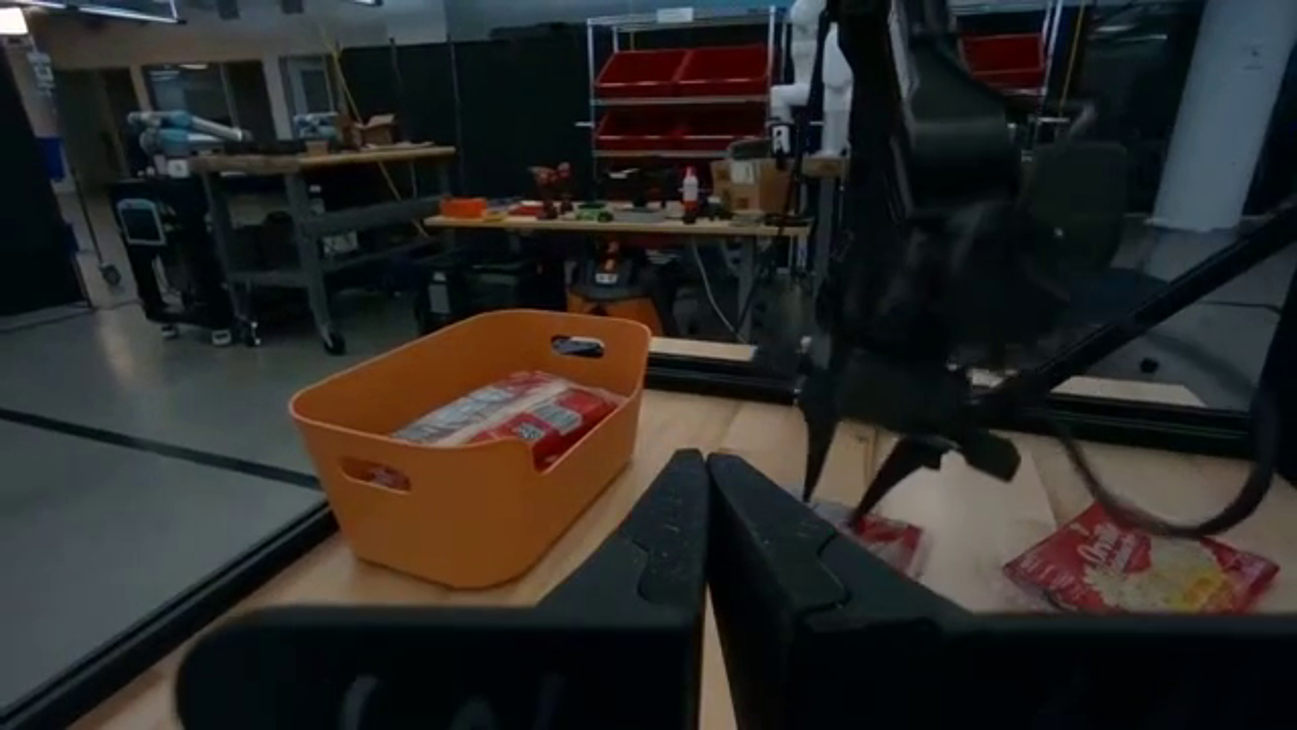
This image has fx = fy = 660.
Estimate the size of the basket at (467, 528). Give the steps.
Physical size ~ 27.9 cm
Edge pixels: (335, 514), (641, 384)
Size in pixels = sqrt((641 - 335)**2 + (514 - 384)**2) = 332 px
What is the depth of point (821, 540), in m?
0.072
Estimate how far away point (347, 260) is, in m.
3.963
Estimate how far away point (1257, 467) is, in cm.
59.3
